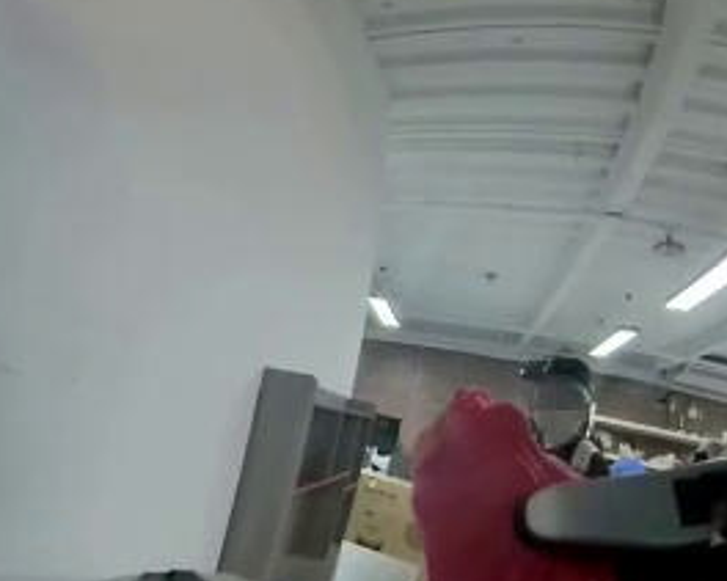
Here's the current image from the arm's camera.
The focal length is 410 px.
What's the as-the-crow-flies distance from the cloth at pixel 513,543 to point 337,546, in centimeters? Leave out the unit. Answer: 145
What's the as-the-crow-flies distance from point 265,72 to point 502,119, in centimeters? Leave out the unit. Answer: 164
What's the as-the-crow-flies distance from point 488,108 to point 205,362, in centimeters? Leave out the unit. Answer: 199
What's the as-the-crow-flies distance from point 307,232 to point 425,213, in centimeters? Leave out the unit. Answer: 215
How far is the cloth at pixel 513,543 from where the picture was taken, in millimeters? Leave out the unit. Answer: 179
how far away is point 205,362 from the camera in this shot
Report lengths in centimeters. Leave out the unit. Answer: 69
